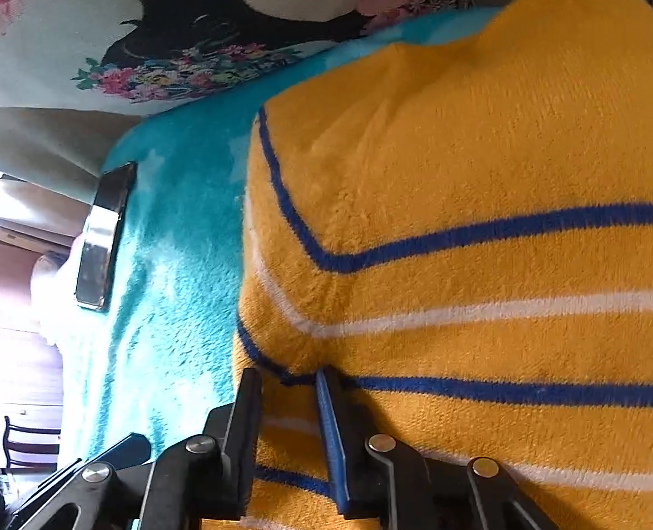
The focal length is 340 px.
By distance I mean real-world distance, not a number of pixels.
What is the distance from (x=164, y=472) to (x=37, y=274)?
1540 millimetres

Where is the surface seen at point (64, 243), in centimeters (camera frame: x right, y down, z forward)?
(-83.9, -8.7, 86.9)

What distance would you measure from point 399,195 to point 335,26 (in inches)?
4.95

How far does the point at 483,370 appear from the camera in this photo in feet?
0.26

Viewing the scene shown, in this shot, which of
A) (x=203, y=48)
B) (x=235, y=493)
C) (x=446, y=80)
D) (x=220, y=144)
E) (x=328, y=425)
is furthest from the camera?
(x=220, y=144)

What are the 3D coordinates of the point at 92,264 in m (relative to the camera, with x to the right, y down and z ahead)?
(-0.243, -0.004, 0.297)

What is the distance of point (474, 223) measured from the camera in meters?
0.09

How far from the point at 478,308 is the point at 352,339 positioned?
0.130ft

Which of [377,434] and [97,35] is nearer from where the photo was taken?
[377,434]

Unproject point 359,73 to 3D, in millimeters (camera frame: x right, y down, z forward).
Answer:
(16, -82, 130)

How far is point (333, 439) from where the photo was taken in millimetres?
77

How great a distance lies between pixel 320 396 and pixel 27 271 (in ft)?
5.55

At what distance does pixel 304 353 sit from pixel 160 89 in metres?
0.21

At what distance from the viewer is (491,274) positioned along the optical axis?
83 mm

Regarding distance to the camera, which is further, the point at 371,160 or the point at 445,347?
the point at 371,160

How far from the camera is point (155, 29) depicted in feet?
0.41

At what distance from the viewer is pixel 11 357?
1019 millimetres

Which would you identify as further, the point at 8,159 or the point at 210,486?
the point at 8,159

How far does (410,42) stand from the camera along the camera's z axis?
0.523 feet

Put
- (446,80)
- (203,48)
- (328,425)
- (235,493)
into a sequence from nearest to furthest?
(235,493) < (328,425) < (446,80) < (203,48)

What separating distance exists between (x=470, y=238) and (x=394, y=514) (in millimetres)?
69

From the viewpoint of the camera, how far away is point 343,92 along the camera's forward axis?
13.1 cm

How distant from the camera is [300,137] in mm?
133
